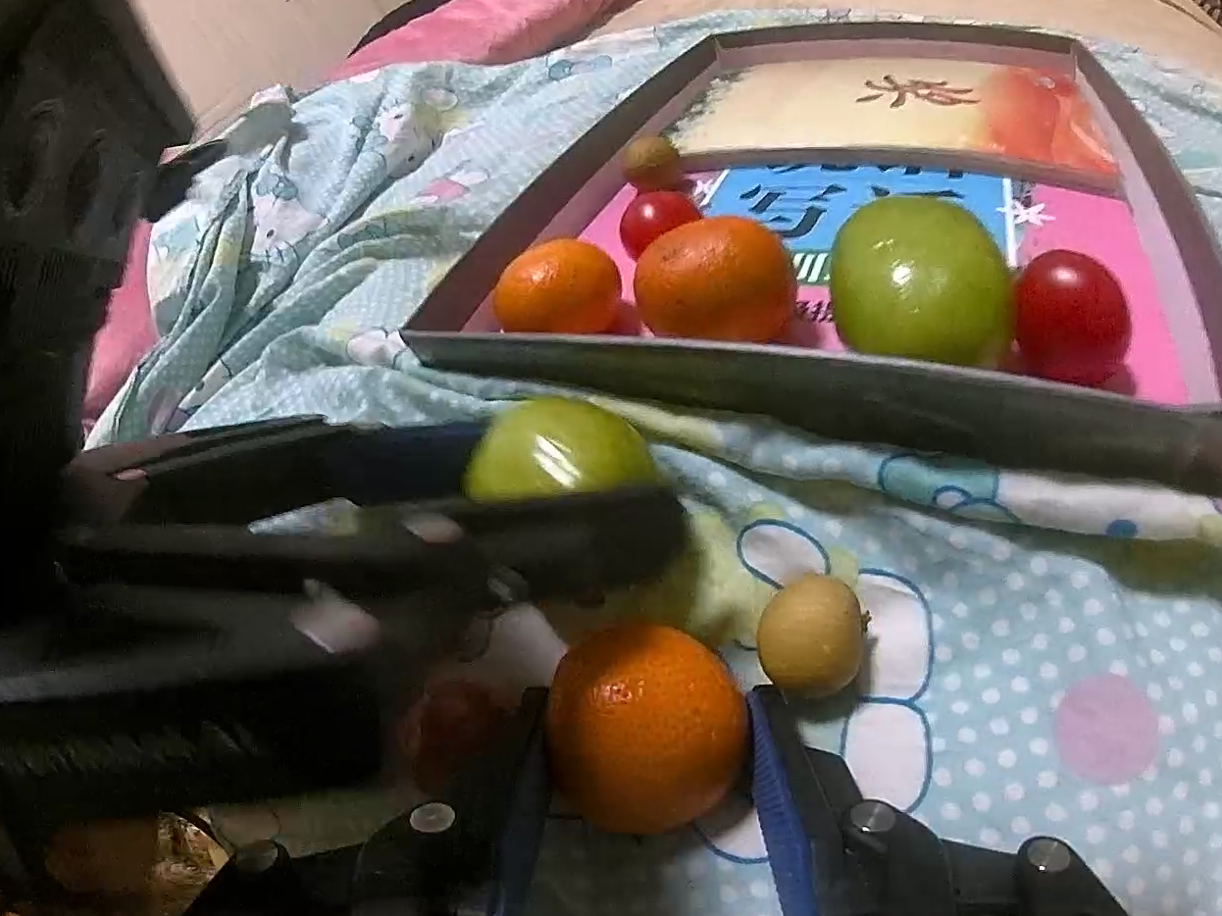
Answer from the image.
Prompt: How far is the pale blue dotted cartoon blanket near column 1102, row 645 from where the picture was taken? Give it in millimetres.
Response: 90

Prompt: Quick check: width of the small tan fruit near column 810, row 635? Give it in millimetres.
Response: 22

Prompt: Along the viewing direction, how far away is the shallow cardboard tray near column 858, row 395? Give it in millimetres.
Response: 108

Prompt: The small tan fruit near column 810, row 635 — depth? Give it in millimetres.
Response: 105

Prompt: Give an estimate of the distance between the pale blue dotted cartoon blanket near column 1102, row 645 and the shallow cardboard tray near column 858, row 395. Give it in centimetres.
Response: 6.9

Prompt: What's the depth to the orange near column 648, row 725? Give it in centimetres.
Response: 9.7

